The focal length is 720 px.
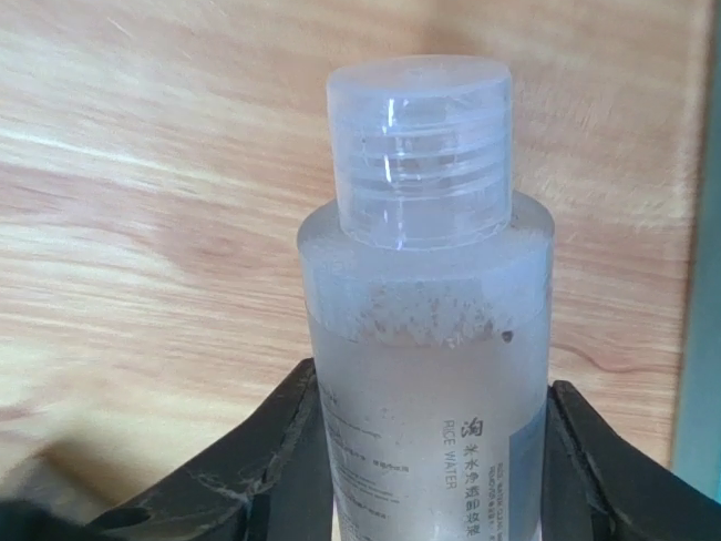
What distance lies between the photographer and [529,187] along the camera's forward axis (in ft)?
0.555

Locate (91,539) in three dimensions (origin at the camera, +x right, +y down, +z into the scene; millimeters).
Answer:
(-17, 17, 47)

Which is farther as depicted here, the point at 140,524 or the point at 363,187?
the point at 363,187

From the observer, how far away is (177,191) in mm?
171

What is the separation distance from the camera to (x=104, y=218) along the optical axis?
174 mm

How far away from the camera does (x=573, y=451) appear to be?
101mm

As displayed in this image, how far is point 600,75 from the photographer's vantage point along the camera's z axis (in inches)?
6.27

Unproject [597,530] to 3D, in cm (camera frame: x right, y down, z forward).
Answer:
(2.9, 3.2, 8.3)

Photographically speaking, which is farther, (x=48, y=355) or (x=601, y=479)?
(x=48, y=355)

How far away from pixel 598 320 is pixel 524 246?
87mm

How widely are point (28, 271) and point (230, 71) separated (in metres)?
0.069

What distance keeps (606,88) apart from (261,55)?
77 millimetres

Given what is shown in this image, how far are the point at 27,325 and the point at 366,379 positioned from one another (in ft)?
0.360

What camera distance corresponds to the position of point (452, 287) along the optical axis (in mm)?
101

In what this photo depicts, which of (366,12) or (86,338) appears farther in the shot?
(86,338)

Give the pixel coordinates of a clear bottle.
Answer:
(428, 361)

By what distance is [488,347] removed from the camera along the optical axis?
0.107 metres

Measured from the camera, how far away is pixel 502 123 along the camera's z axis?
103mm
